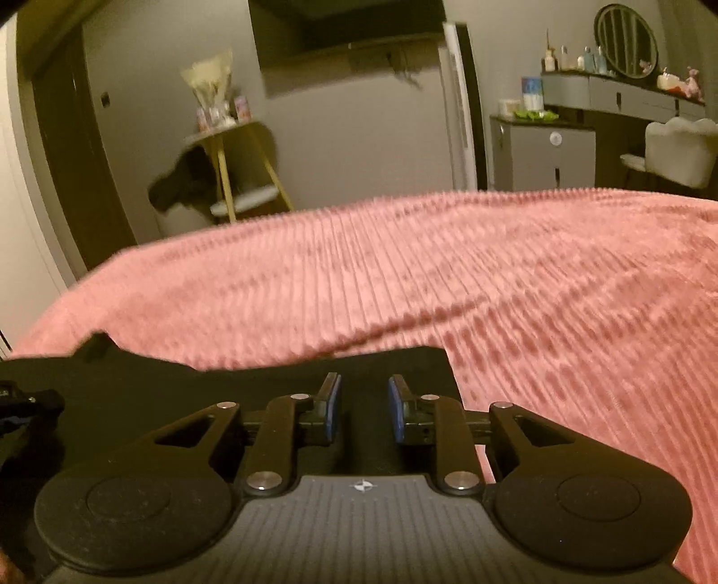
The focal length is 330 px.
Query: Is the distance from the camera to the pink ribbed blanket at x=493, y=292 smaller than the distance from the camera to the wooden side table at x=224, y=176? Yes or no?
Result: yes
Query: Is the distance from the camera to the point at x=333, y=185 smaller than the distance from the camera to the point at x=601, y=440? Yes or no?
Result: no
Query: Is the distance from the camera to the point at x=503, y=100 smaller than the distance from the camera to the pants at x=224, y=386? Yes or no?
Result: no
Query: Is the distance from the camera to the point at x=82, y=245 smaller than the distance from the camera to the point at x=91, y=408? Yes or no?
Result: no
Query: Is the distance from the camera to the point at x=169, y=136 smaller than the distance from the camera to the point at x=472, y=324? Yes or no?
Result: no
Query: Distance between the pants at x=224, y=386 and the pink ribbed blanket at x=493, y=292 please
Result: 8.4 inches
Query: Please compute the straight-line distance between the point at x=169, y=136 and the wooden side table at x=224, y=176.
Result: 31.1 inches
